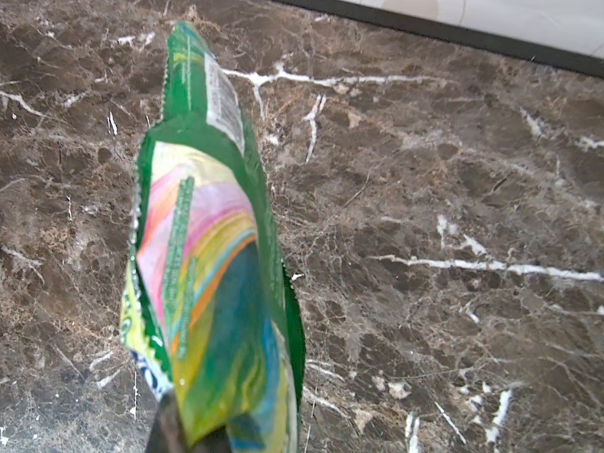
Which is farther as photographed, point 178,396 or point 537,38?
point 537,38

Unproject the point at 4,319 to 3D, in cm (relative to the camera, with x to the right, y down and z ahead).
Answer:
(-28.0, 8.6, 34.2)

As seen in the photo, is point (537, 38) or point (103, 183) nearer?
point (103, 183)

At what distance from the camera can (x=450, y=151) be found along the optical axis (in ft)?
1.389

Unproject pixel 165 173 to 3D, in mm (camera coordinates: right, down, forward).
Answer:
(-34, -12, 97)

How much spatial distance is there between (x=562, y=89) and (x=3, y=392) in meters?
0.573

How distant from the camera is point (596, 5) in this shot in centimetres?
43.7

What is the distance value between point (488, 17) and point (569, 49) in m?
0.080

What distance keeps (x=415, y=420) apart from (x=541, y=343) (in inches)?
4.47

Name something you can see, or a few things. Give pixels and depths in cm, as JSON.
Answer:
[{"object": "packet", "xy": [206, 260], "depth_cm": 9.3}]

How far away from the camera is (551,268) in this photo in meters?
0.409

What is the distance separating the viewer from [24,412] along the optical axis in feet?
1.078

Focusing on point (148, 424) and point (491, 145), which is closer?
point (148, 424)

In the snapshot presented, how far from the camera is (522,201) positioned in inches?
16.50

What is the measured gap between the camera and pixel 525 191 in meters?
0.422

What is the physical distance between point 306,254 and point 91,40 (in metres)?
0.329

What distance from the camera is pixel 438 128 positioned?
428 millimetres

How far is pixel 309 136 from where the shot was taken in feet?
1.351
